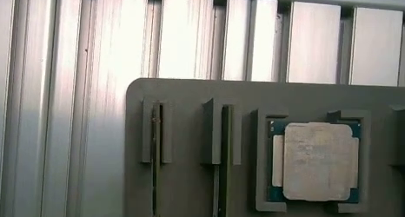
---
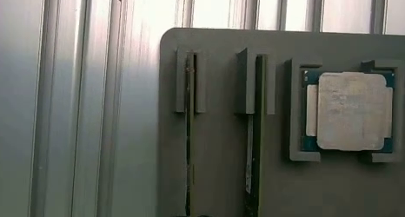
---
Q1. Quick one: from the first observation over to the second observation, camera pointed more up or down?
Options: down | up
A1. down

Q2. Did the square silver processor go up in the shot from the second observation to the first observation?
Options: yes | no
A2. no

